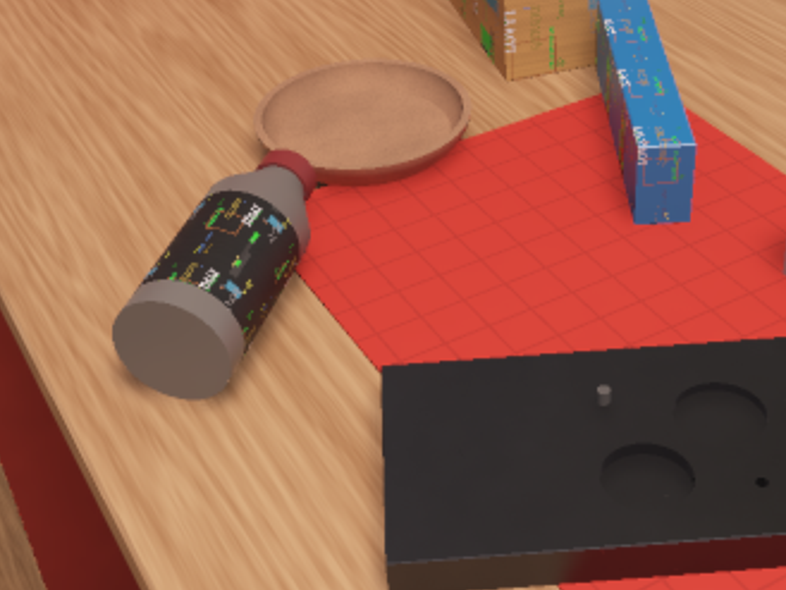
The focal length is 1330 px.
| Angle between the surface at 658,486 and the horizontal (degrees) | 0 deg |
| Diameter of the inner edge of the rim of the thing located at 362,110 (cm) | 11.1 centimeters |
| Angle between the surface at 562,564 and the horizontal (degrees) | 90 deg |
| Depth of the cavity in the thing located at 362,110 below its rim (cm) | 1.4 centimeters |
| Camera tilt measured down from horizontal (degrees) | 38 deg |
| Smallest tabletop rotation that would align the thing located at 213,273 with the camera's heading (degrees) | 20 deg |
